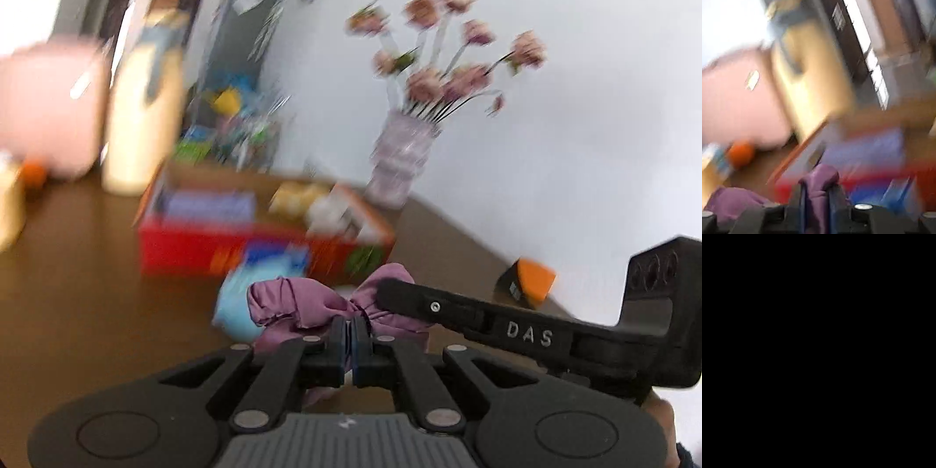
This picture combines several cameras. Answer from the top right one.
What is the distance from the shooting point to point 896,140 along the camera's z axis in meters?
0.458

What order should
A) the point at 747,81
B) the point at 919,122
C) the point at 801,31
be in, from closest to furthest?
the point at 919,122 → the point at 801,31 → the point at 747,81

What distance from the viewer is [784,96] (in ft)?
2.242

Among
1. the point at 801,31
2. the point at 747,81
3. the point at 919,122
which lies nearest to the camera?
the point at 919,122

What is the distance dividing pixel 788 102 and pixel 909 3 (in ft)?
14.196

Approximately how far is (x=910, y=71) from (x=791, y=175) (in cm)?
391.0

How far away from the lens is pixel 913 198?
32.1 centimetres

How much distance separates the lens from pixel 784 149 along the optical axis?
739mm

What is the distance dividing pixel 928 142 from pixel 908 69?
3.905 metres

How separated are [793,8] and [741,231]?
23.35 inches

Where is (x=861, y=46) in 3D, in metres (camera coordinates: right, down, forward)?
(0.670, -1.094, 4.837)

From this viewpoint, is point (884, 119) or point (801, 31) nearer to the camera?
point (884, 119)

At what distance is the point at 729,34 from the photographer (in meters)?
3.090

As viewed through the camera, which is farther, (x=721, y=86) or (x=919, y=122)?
(x=721, y=86)

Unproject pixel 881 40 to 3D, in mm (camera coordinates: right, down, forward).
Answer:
(1008, -1227, 4946)

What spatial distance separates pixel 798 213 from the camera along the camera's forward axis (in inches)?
4.05

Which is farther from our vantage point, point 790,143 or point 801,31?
point 790,143

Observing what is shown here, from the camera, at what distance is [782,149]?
745mm

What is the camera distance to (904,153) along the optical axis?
19.31 inches

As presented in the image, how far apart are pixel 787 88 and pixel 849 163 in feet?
0.823

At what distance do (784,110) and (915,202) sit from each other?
0.456 meters

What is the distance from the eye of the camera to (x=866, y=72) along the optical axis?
480.4 cm

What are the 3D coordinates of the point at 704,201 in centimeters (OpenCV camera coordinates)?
(-22.3, 16.5, 57.6)
